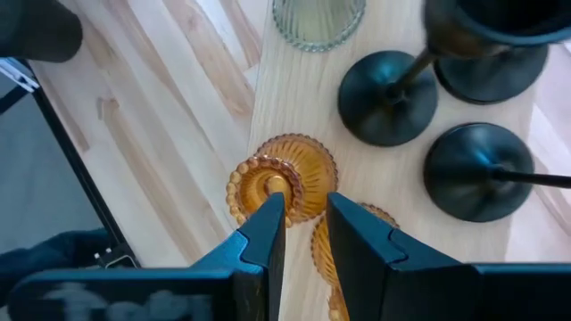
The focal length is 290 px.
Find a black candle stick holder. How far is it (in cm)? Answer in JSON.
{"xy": [480, 177], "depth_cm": 18.1}
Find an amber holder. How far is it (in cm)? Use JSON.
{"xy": [322, 255], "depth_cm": 20.9}
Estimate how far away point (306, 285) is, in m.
0.23
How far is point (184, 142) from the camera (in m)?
0.40
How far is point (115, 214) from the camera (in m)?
0.42
